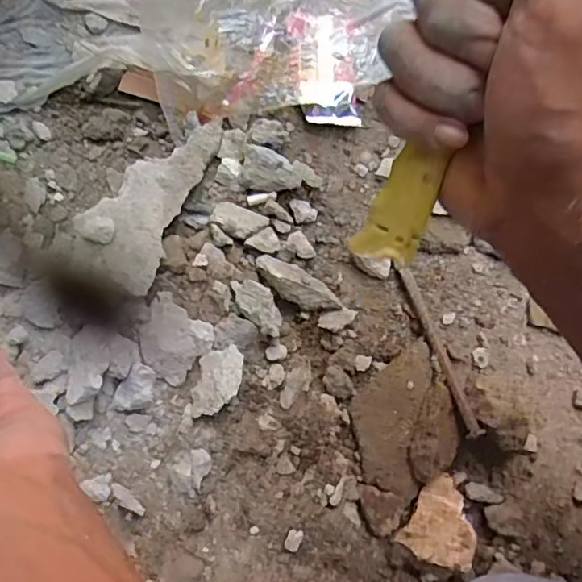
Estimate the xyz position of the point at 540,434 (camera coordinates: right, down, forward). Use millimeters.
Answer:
(208, 120, 462)

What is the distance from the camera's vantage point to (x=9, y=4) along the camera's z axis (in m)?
0.500

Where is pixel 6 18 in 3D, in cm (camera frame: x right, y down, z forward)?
(-25.5, -24.5, 49.7)

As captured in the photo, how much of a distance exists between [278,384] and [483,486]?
182 mm

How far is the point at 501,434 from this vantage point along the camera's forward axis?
0.421 metres

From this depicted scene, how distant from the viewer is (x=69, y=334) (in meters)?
0.446

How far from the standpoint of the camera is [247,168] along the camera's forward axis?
0.478m

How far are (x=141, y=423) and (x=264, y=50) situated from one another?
0.338m

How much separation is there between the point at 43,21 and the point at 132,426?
1.222ft

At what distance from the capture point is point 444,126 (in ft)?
0.727

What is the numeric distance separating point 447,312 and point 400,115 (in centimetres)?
28.0

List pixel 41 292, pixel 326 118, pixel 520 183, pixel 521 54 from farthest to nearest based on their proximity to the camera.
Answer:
pixel 326 118, pixel 41 292, pixel 520 183, pixel 521 54

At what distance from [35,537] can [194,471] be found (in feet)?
0.570

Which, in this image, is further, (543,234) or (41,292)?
(41,292)

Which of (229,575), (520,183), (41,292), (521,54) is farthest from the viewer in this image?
(41,292)

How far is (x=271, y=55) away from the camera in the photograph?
0.497 meters

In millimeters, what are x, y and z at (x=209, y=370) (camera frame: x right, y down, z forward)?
(-62, 61, 426)

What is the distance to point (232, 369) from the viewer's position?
0.417 meters

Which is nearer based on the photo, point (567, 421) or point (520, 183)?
point (520, 183)

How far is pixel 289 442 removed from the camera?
0.426 m

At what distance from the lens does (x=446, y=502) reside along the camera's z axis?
0.425 metres

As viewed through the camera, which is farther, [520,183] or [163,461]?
[163,461]

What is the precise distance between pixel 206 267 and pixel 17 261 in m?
0.153
